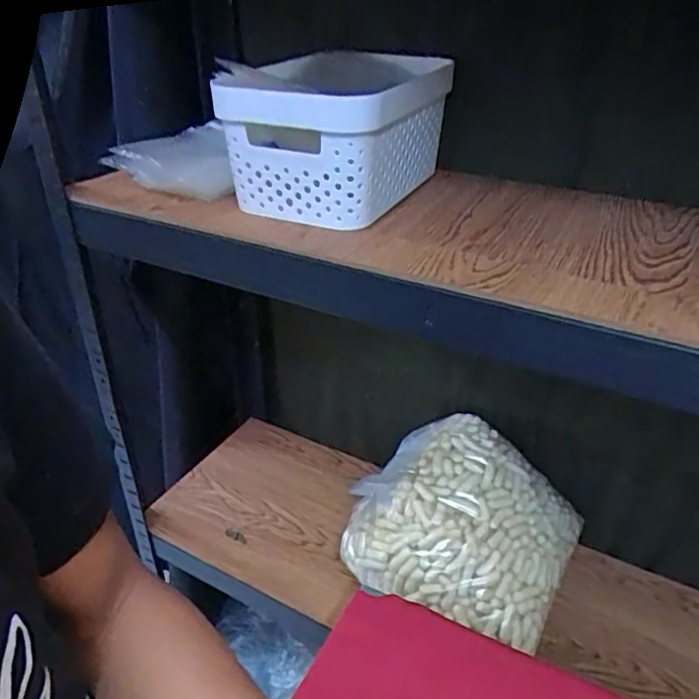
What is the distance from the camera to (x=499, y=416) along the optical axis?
0.817 m

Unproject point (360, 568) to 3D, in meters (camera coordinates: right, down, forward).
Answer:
(0.013, 0.262, 0.715)

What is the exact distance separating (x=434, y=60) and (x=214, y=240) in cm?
30.8

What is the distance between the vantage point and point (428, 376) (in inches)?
33.71

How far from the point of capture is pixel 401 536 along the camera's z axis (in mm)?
689

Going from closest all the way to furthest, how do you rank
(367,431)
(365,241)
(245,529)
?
(365,241) < (245,529) < (367,431)

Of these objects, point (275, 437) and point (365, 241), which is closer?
point (365, 241)

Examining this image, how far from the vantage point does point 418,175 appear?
664 millimetres

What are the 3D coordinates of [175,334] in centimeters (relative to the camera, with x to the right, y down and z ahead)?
(-31.6, -2.8, 108.6)

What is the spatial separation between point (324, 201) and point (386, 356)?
0.373 metres

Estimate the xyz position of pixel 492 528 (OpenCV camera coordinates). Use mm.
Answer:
(164, 205, 686)

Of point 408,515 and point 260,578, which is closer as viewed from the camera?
point 408,515

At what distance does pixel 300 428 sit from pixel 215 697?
74.9 centimetres

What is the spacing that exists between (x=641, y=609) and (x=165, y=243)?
29.64 inches

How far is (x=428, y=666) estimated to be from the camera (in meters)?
0.519

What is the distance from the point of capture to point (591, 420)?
2.420ft

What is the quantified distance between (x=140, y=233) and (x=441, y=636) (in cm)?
48.7

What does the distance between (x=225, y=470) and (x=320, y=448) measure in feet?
0.551

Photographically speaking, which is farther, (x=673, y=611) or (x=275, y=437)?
(x=275, y=437)

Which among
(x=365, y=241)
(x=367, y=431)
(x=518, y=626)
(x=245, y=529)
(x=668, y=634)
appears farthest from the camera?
(x=367, y=431)

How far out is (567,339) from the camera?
1.419ft

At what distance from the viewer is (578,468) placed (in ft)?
2.637

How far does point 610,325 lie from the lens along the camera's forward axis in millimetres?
416
